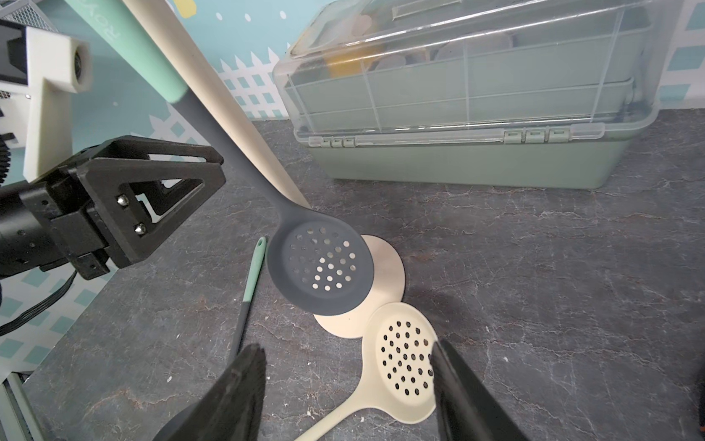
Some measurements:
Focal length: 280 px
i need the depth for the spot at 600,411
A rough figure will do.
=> around 0.26 m
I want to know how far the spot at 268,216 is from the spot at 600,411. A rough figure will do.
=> around 0.51 m
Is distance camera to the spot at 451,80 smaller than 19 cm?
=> no
